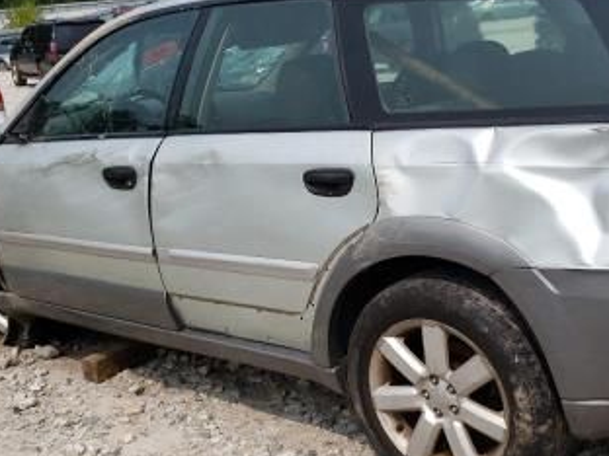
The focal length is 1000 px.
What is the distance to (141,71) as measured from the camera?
13.1 feet

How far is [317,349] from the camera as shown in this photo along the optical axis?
3324mm

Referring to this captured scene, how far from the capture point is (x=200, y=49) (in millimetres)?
3729

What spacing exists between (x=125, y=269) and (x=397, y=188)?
1.45m

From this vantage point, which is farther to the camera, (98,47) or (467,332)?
(98,47)

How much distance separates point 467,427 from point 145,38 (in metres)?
2.03

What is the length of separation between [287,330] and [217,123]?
769 millimetres

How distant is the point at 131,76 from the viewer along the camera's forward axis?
4.04 meters

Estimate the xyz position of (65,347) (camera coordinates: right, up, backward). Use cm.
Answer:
(-117, -60, -510)

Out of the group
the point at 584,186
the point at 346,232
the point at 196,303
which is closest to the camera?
the point at 584,186

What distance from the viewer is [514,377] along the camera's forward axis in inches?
109

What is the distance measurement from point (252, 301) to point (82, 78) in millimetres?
1364

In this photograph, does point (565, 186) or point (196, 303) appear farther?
point (196, 303)

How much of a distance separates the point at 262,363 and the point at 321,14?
4.05ft

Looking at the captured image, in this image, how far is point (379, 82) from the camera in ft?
10.3

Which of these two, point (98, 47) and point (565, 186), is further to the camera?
point (98, 47)

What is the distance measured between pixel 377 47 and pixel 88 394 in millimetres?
2190

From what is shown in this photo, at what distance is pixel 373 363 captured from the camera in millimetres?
3161

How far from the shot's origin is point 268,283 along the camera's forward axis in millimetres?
3424

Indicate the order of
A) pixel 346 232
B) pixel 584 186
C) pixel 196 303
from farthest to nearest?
1. pixel 196 303
2. pixel 346 232
3. pixel 584 186

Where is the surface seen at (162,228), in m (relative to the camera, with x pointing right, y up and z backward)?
(-0.51, 0.00, -3.75)

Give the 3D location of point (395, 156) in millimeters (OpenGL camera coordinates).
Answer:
(270, 212, -2974)

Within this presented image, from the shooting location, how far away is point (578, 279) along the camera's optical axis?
259cm
